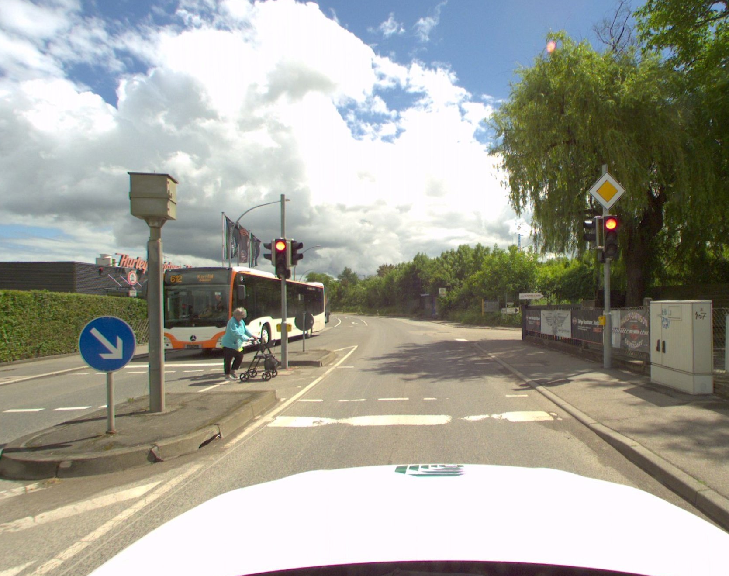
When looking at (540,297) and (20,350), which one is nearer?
(20,350)

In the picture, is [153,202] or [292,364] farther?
[292,364]

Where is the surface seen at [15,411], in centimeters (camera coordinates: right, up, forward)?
(-534, -192, 743)

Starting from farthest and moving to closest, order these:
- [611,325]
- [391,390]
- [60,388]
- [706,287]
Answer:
[706,287], [60,388], [611,325], [391,390]

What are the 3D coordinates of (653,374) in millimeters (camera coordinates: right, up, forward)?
(4882, -1430, 6447)

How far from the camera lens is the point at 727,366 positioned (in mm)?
5172

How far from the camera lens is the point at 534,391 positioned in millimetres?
6824

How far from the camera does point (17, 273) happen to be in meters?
27.7

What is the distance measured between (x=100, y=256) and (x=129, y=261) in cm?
823

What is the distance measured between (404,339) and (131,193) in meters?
15.0

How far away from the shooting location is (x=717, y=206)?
13.1m

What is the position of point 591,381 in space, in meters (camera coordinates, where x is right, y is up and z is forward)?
(4.09, -1.66, 7.02)

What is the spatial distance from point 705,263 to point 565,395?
15939 millimetres

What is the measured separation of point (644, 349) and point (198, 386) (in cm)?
874

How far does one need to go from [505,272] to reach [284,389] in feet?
105

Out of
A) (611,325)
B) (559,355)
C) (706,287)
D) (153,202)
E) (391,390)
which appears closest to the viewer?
(153,202)

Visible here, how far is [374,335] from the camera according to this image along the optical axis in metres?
23.3

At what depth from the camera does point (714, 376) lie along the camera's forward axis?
652 centimetres

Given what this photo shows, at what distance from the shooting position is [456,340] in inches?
712

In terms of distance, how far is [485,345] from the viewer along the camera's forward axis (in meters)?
14.6

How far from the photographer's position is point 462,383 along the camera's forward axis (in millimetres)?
7886

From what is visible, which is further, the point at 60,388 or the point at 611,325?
the point at 60,388

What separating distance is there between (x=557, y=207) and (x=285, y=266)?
11073mm
